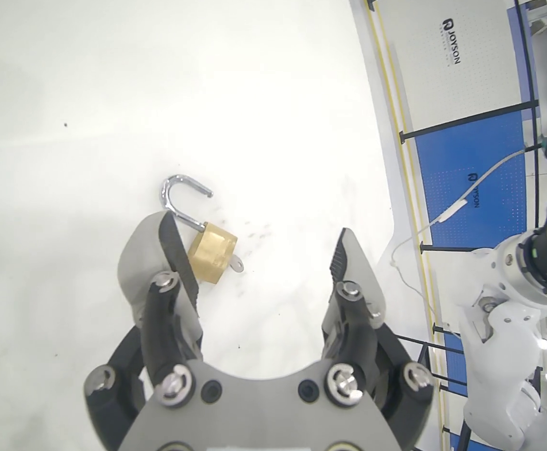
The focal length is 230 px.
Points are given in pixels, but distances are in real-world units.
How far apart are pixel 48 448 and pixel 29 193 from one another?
0.523ft

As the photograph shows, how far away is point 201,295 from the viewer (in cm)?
19.6

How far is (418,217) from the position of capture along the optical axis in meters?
2.866

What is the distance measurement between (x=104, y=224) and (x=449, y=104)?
9.976 feet

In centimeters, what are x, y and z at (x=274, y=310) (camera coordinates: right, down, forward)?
(0.1, 10.0, 26.5)

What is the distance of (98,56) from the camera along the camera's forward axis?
14.5 cm

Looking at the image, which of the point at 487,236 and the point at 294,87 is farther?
the point at 487,236

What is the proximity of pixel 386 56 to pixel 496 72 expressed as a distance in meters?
1.011

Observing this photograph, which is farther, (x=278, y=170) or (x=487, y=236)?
(x=487, y=236)

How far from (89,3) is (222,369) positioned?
0.309 meters

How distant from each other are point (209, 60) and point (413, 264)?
3.248 m

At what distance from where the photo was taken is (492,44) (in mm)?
1821

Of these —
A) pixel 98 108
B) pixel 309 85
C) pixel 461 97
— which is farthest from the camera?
pixel 461 97

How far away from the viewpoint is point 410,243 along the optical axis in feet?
9.119

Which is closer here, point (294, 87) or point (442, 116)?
point (294, 87)

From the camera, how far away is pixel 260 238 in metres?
0.247

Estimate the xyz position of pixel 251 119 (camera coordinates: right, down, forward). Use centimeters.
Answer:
(-2.3, -11.0, 24.0)

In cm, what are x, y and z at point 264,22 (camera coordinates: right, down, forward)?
(-1.1, -22.9, 25.6)

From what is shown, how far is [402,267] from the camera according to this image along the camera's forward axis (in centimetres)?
257.5

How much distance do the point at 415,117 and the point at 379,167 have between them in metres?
2.587

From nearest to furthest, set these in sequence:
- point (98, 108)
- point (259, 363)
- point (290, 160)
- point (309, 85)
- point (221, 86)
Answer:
1. point (98, 108)
2. point (221, 86)
3. point (259, 363)
4. point (290, 160)
5. point (309, 85)

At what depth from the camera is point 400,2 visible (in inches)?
82.36

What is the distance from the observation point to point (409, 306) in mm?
2733
